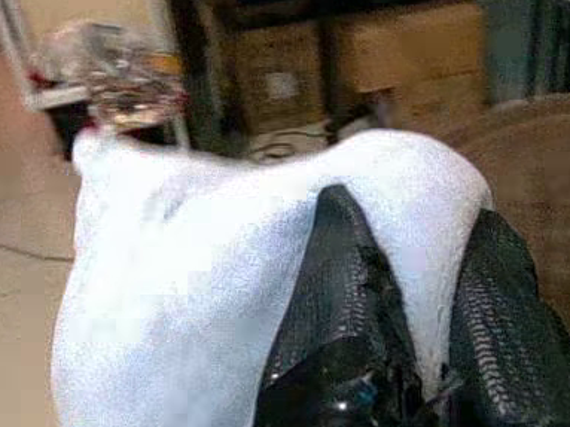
Now determine: the point at (97,347) or the point at (372,271), which is farther from the camera?
the point at (97,347)

Estimate, in the real 3D scene, the distance from the point at (372,271) to the point at (97,347).
7.3cm

Range to the point at (265,308)?
10.1cm

For this image, is the point at (177,240) less than 18cm away from the camera?
yep

